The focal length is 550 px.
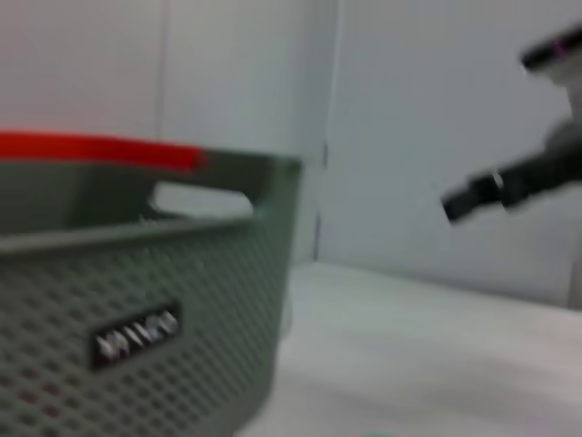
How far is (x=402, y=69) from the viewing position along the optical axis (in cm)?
84.5

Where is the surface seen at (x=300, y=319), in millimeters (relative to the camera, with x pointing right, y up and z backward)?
(18, -111, -633)

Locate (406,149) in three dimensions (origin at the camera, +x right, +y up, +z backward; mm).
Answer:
(186, 112, -855)

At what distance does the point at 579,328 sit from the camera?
0.68 m

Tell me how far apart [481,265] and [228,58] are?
0.47m

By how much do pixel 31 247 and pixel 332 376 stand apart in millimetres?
332

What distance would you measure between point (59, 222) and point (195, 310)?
246 mm

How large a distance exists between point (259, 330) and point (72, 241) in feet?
0.58

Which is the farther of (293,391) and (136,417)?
(293,391)

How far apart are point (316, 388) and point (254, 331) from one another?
123mm

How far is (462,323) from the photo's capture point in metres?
0.66

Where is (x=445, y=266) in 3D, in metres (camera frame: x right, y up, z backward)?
(0.244, -0.067, -0.848)

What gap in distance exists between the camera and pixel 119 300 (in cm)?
25.7

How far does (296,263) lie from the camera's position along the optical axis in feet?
2.96

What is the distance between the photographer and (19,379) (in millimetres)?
222

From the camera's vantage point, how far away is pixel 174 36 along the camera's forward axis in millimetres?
595

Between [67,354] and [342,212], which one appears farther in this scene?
[342,212]

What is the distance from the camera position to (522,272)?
796 mm

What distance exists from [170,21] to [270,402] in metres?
0.40

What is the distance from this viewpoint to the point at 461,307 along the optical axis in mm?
732

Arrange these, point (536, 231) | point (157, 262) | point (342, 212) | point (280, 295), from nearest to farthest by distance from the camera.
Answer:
point (157, 262) → point (280, 295) → point (536, 231) → point (342, 212)

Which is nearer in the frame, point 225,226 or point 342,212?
point 225,226

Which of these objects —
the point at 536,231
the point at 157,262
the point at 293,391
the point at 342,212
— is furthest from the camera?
the point at 342,212
